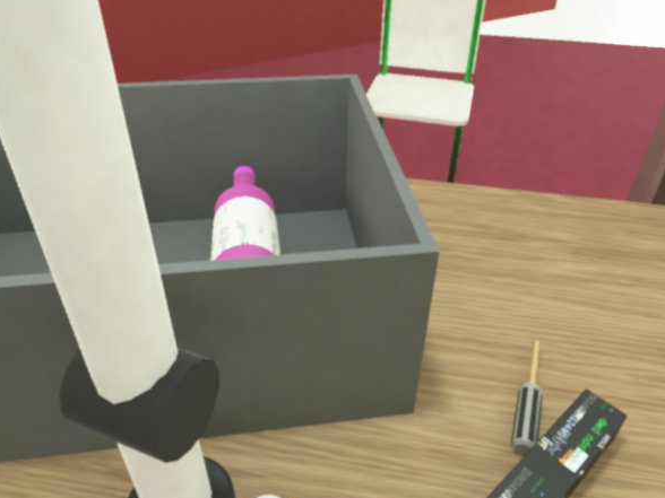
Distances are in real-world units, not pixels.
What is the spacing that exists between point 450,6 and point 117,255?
2.319 meters

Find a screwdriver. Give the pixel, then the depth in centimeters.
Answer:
(528,409), 56.3 centimeters

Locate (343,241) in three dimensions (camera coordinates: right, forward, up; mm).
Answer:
(16, 818, 12)

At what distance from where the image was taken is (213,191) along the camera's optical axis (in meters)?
0.831

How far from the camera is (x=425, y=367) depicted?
635 mm

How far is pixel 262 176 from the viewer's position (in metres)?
0.827

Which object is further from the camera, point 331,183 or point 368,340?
point 331,183

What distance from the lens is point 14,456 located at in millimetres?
538

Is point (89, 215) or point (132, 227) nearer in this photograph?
point (89, 215)

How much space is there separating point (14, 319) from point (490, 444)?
0.450 metres

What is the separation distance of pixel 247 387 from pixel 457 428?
0.223 metres

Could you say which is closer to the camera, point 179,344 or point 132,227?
point 132,227

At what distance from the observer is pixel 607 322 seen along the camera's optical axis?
69.3 centimetres

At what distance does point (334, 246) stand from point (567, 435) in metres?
0.404

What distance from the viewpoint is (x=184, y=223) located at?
0.852 meters

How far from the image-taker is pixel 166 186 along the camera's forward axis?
2.678 feet

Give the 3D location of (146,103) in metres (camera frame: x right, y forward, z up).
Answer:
(-0.248, 0.735, 0.194)

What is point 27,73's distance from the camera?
0.221 m
